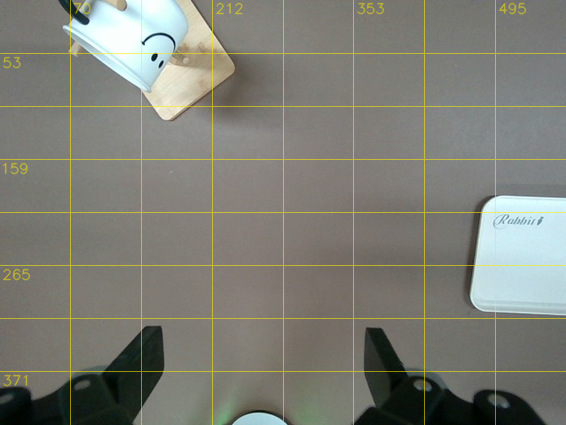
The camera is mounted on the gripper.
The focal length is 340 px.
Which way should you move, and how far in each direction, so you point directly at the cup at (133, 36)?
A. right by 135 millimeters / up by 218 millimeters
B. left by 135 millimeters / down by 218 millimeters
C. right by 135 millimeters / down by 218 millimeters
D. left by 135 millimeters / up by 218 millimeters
D
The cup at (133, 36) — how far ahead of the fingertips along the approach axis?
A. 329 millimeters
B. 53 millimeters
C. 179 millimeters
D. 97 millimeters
C
